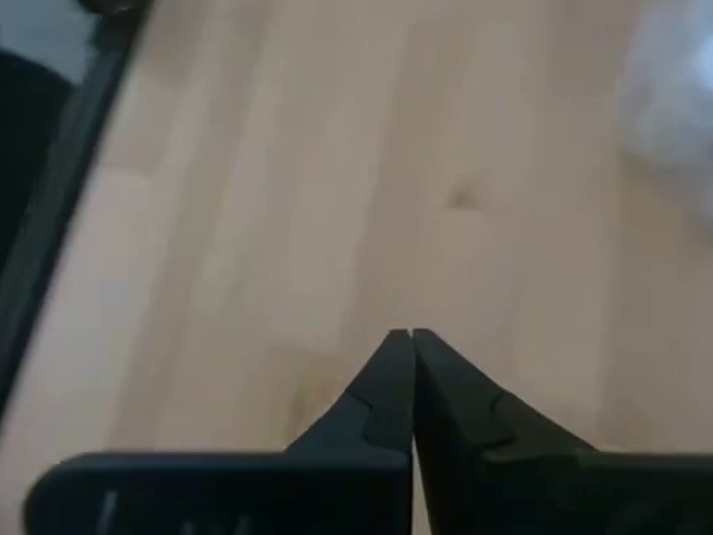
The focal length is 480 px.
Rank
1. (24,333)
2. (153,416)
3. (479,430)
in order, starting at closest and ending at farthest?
(479,430), (153,416), (24,333)

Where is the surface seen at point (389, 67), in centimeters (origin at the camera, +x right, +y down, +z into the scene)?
(2.2, -12.8, 30.9)

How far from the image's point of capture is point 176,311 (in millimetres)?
289

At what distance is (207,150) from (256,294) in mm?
102

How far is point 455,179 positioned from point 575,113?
3.28 inches

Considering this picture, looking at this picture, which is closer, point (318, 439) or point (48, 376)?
point (318, 439)

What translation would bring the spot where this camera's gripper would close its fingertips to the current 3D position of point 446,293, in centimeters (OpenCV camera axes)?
(3.7, -0.4, 16.2)

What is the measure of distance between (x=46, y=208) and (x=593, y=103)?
34.8 centimetres

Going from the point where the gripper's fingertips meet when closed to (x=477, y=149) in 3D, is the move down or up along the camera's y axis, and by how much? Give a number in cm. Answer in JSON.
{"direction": "up", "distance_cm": 9.0}

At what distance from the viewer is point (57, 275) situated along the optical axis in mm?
305

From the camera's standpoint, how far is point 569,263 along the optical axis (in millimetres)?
266

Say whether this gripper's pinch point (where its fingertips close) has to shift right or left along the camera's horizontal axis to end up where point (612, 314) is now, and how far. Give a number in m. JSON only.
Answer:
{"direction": "right", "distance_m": 0.125}

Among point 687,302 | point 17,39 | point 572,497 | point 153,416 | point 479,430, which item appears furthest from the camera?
point 17,39

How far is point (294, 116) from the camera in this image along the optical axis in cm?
30.9

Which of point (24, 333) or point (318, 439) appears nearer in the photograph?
point (318, 439)

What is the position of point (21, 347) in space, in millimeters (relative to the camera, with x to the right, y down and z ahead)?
(-204, 48, 296)

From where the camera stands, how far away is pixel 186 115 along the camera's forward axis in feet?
1.05

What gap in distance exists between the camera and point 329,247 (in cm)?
28.6

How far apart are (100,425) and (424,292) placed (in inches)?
7.88

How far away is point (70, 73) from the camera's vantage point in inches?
13.20

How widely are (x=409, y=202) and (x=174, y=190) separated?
5.84 inches

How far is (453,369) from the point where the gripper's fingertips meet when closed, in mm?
29

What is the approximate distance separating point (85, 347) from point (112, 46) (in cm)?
20.6

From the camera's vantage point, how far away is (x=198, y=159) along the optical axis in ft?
1.02

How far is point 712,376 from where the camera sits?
0.798 ft

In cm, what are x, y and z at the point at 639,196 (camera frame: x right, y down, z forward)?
(16.1, -4.0, 27.0)
